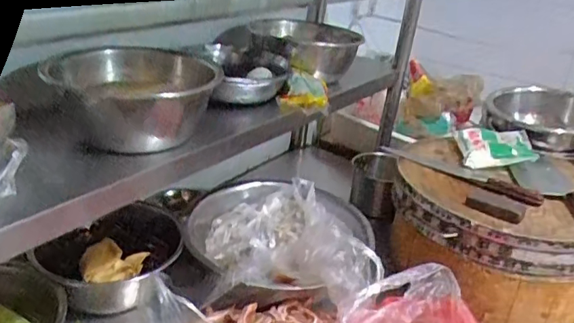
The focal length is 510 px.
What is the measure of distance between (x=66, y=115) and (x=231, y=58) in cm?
44.9

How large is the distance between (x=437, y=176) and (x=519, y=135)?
299 mm

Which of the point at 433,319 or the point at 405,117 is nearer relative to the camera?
the point at 433,319

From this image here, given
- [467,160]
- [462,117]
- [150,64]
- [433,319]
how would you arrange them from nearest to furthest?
[433,319]
[150,64]
[467,160]
[462,117]

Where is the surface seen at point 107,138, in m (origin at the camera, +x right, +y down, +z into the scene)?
(-0.233, -0.029, 0.662)

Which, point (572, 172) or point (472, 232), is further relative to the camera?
point (572, 172)

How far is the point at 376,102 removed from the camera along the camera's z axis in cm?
165.0

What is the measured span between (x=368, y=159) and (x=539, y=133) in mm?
424

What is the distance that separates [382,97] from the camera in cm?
160.9

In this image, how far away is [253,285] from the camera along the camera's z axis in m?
0.797

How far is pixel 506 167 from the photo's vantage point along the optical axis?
107.6 centimetres

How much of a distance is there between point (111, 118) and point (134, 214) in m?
0.271

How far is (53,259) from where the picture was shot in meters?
0.791

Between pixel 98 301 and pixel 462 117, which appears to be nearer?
pixel 98 301

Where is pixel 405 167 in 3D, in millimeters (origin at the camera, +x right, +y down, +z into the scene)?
(250, 12, 1077)

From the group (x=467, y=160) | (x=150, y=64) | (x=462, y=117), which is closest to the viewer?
(x=150, y=64)

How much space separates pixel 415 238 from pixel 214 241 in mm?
389

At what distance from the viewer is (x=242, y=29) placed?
3.898ft

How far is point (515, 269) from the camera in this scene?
845 millimetres

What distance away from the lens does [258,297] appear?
81.4 centimetres

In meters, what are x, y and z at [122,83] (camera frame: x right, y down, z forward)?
(-0.258, -0.122, 0.799)

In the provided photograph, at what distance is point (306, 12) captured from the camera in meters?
1.540

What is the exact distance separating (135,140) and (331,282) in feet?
1.234
